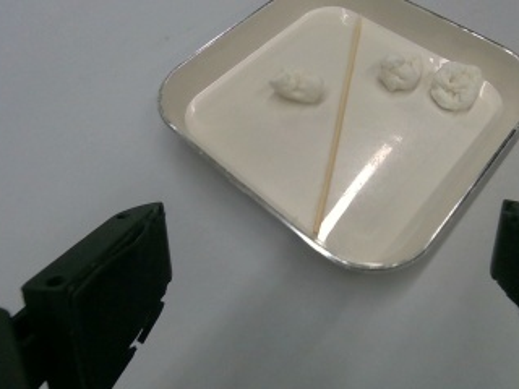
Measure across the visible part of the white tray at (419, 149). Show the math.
Physical size ≈ 15.0 cm
Opposite edges: (245, 21), (468, 192)
Size in pixels = √((468 − 245)² + (192 − 21)²) = 281 px
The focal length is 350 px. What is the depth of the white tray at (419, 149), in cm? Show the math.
Distance = focal length × physical size / size in pixels = 350 × 15.0 / 281 = 18.7 cm
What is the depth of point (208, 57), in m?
0.190
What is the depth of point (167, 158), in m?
0.177
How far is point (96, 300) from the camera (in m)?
0.062
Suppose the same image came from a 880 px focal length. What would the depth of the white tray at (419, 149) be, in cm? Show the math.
Distance = focal length × physical size / size in pixels = 880 × 15.0 / 281 = 47.0 cm
